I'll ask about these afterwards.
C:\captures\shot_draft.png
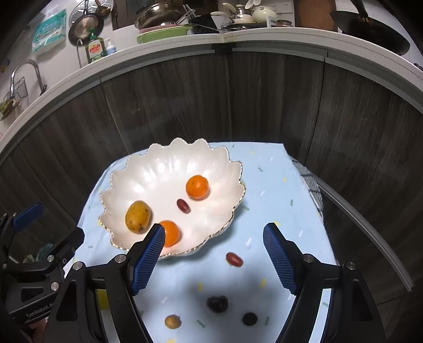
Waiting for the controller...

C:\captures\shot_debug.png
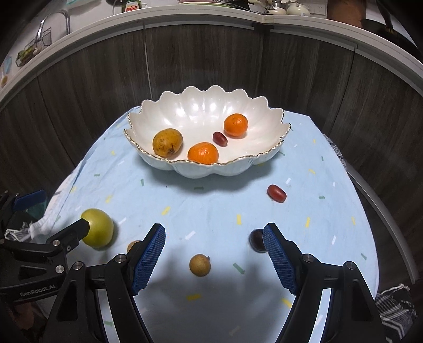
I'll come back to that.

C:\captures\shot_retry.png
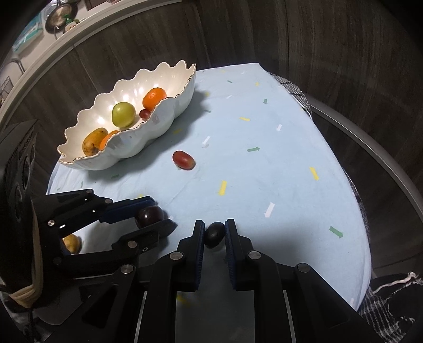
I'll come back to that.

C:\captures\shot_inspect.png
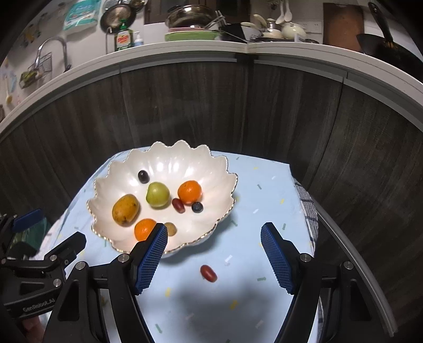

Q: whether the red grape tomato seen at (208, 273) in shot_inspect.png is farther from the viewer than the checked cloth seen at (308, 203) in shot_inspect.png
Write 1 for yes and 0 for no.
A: 0
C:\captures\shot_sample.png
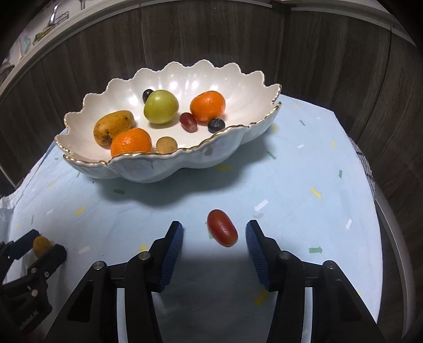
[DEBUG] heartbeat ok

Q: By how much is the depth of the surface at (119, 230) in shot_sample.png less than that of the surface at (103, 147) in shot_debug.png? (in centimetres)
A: 16.6 centimetres.
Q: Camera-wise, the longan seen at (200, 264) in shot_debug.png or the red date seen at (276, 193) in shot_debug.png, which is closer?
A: The longan.
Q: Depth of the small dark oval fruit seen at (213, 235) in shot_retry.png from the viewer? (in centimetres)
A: 11.8 centimetres.
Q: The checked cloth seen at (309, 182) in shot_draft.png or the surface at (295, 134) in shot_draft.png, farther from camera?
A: The surface at (295, 134) in shot_draft.png.
